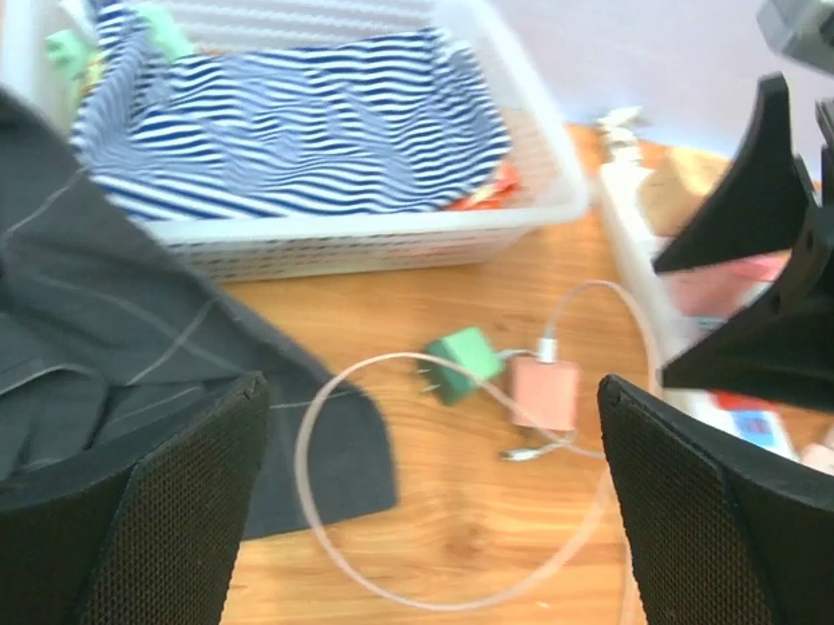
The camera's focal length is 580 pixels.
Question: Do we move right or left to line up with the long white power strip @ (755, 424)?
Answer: right

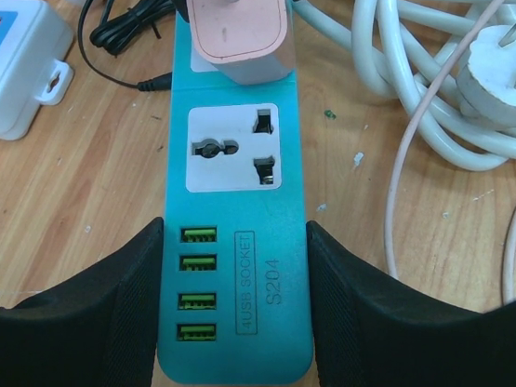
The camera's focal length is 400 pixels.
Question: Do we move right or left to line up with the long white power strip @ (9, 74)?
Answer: left

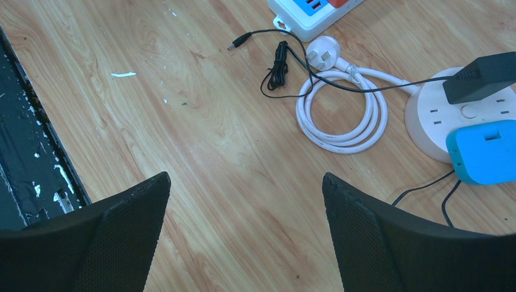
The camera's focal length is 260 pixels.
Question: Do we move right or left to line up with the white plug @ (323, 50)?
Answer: right

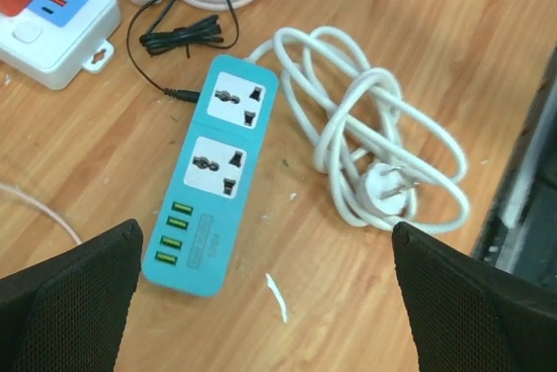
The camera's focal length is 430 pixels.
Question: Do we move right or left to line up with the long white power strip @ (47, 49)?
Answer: left

